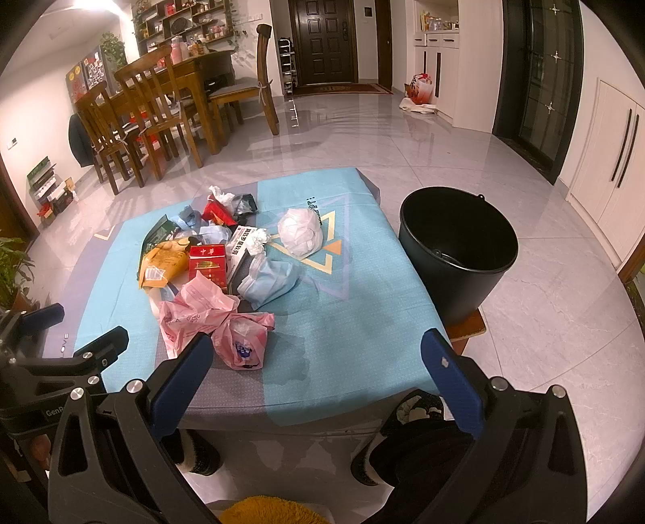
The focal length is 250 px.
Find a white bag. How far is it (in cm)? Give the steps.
Position in the image: (298, 228)
Edges: (291, 208), (310, 254)
Size in pixels = sqrt((310 - 291)^2 + (254 - 208)^2) = 50 px
Physical size ≈ 7.6 cm
Distance from the camera = focal length * physical size / size in pixels = 250 * 7.6 / 50 = 38.0 cm
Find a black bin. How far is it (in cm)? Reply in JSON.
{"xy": [460, 244], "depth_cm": 46.4}
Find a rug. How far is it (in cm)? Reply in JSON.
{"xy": [330, 88], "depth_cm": 305.5}
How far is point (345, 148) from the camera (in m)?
1.398
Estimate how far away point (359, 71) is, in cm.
326.7
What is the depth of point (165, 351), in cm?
29.6
